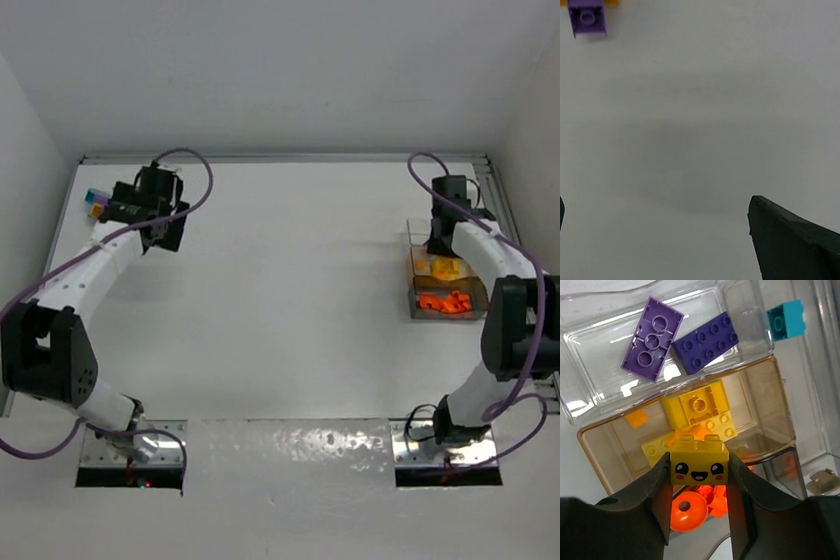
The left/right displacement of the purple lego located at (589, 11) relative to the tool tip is 64 millimetres to the left.
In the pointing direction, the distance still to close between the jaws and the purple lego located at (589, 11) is 202 millimetres.
